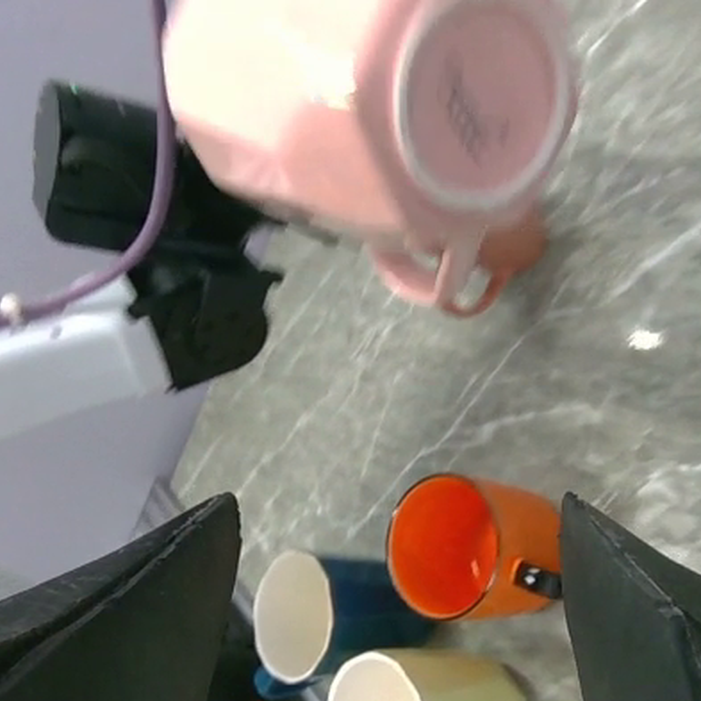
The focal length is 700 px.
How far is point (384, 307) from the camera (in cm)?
62.2
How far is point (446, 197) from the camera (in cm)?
15.5
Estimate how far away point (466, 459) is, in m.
0.53
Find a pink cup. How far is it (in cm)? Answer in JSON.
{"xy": [404, 125], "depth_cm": 14.3}
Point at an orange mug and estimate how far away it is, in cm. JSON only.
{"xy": [471, 543], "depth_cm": 46.6}
